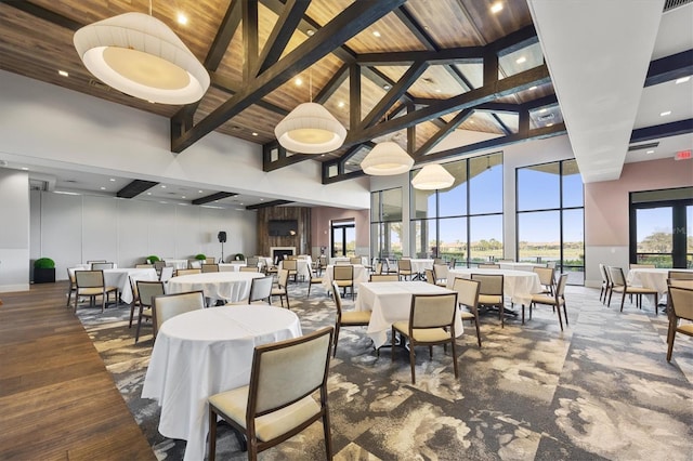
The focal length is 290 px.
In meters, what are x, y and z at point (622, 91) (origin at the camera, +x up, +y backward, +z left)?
(1.68, -3.56, -3.33)

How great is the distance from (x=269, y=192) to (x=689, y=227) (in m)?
11.6

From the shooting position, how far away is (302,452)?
193 cm

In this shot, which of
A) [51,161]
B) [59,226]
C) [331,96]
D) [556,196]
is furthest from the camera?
[59,226]

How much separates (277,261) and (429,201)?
866 centimetres

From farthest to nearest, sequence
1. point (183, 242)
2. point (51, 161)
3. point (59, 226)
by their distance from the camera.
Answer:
point (183, 242) → point (59, 226) → point (51, 161)

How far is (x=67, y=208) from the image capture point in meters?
11.3

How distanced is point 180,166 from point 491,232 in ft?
32.2

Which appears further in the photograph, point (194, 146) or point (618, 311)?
point (194, 146)

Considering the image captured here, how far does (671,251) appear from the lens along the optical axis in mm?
7859

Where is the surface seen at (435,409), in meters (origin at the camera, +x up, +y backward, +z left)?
(-1.47, -2.42, -0.73)

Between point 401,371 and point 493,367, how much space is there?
40.8 inches

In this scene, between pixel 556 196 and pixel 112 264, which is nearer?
pixel 112 264

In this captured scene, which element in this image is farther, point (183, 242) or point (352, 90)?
point (183, 242)

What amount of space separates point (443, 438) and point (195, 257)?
14.2 meters

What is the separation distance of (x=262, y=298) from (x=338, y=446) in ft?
10.1

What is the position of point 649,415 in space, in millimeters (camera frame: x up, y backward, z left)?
(-1476, -2355, -2420)

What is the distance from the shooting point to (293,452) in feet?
6.32

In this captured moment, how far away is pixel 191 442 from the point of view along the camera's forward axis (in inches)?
64.4

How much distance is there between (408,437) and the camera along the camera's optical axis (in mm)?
2080

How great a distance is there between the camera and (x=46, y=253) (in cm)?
1084

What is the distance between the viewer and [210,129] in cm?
554

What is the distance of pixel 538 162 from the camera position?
9.19 metres
